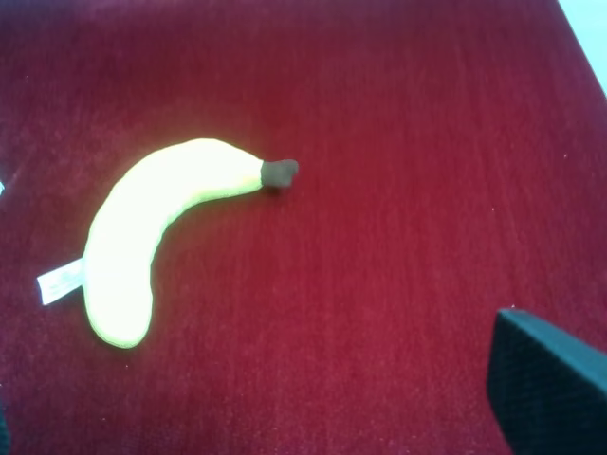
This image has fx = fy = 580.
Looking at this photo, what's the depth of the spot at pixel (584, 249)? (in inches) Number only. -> 16.1
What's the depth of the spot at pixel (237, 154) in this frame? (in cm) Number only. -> 42.3
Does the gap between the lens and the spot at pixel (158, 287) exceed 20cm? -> Yes.
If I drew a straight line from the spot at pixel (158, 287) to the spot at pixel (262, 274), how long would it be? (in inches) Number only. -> 2.7
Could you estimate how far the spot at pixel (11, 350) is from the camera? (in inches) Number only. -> 14.5
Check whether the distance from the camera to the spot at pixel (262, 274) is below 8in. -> No.
